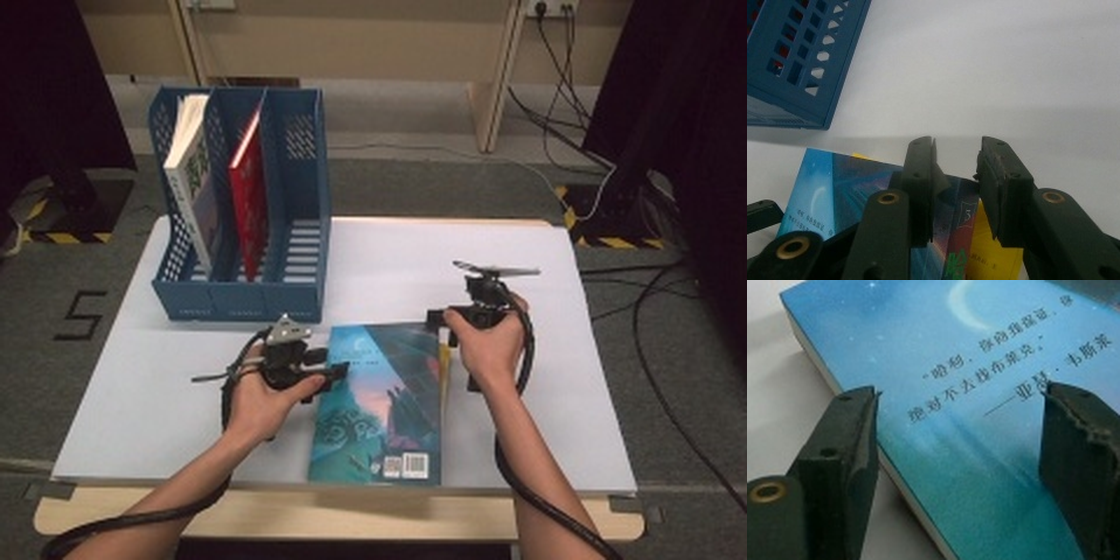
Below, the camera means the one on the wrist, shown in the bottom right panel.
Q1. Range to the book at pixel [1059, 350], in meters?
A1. Maybe 0.117 m.

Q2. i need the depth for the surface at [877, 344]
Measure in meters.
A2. It's 0.110 m away.

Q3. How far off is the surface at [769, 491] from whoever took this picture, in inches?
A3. Close to 2.6 in.

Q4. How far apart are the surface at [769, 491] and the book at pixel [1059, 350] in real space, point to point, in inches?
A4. Around 3.4 in.

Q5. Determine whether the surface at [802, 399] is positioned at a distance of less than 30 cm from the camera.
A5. yes

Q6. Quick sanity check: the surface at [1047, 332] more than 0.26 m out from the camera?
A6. no

